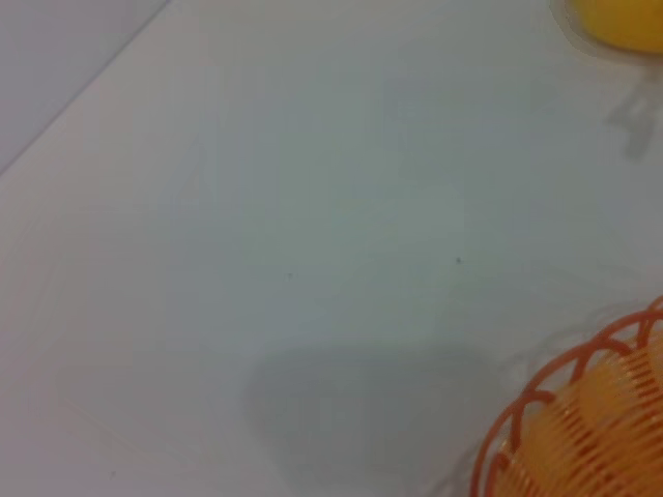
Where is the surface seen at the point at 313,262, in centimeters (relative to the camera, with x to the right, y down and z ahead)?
(-0.6, 0.6, 32.3)

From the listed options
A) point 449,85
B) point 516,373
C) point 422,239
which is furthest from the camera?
point 449,85

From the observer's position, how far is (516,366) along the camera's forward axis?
10.79 inches

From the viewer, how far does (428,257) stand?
0.315 m

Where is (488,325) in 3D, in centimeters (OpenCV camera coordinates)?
(7.4, 3.4, 28.8)

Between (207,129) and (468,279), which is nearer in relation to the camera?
(468,279)

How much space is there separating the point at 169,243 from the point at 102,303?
4.7 cm

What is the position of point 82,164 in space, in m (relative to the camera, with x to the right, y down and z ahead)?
(-0.149, -0.054, 0.391)

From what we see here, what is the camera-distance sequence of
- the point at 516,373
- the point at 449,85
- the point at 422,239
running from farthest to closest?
the point at 449,85 > the point at 422,239 > the point at 516,373

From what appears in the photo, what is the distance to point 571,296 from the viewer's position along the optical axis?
29.1 centimetres

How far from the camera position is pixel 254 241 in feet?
1.105

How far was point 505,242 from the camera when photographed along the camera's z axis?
31.5 centimetres

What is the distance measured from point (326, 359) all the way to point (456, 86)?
0.201 m

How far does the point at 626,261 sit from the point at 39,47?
336 mm

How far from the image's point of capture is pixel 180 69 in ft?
1.432

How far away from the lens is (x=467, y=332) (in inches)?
11.29

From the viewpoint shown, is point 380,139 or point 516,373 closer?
point 516,373

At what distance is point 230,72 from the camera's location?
43.0 cm

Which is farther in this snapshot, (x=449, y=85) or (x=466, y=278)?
(x=449, y=85)

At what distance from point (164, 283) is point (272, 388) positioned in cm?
8.7

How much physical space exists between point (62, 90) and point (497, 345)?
299 mm

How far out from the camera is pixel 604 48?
0.394 metres

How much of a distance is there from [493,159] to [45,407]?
0.260m
